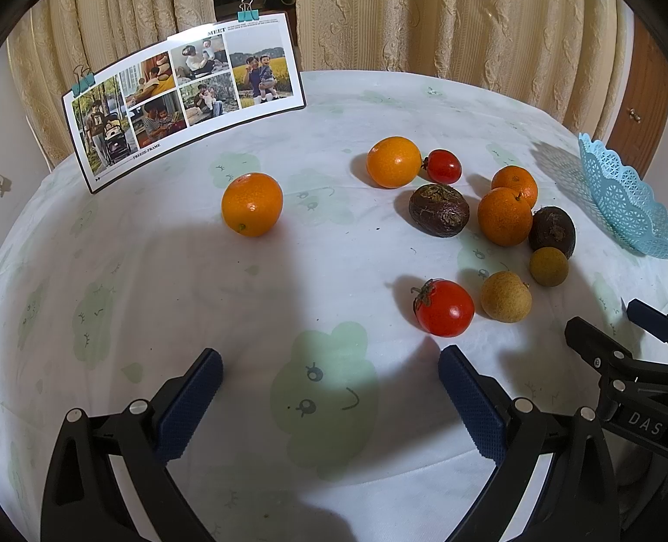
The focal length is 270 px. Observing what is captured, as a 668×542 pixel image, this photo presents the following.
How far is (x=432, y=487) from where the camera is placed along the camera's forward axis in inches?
3.02

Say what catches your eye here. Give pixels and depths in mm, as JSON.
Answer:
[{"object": "lone kumquat", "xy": [252, 204], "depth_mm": 137}, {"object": "photo collage card", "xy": [180, 100], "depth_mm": 219}]

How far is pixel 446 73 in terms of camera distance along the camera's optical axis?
1.544ft

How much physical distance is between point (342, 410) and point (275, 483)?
43 mm

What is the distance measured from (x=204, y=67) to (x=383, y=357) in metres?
0.332

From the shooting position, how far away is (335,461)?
0.283ft

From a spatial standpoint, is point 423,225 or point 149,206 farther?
point 149,206

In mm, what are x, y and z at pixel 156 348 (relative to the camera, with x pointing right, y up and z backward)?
(-93, -41, -113)

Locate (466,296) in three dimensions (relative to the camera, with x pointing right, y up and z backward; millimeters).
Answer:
(60, -11, -110)

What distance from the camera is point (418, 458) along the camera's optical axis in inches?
3.35

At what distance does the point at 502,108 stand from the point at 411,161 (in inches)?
15.24

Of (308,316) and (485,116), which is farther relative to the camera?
(485,116)

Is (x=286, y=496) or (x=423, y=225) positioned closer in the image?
(x=286, y=496)

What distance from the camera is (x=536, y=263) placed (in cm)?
13.0

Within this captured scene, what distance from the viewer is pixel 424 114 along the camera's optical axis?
0.281 m

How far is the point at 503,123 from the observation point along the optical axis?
0.300 metres

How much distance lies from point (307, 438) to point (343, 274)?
0.273 ft

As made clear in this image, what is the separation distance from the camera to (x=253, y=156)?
21.8 centimetres
